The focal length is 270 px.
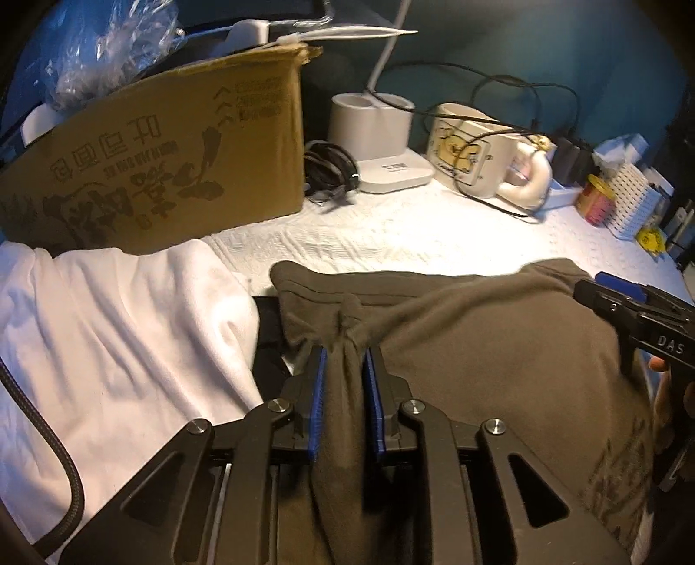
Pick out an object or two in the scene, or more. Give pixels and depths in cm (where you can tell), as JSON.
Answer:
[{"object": "cardboard box", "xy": [166, 161], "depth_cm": 12.0}, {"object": "white garment", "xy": [109, 330]}, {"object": "small dark olive-brown garment", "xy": [499, 347], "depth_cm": 13.0}, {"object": "white textured cover", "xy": [390, 230], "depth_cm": 20.2}]

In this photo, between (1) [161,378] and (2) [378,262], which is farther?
(2) [378,262]

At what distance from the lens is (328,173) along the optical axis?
0.210 meters

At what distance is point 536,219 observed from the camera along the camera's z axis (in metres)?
0.244

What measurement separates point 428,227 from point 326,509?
205 mm

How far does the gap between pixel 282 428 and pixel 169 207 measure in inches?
6.17

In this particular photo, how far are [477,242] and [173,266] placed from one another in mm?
220

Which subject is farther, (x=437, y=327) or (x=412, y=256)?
(x=412, y=256)

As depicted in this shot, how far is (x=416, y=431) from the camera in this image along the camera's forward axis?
2.75 inches

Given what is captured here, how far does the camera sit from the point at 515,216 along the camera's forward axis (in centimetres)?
24.0

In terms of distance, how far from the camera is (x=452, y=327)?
141 mm

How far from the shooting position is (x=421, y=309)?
0.147 meters

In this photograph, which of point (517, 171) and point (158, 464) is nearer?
point (158, 464)

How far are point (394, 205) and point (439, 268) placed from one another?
7.5 cm

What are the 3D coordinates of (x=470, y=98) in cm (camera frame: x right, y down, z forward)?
(15.3, -23.1, 24.0)

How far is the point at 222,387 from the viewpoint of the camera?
10.2cm

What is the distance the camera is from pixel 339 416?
104 mm

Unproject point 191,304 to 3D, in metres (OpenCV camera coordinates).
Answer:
(-0.067, 0.007, 0.103)
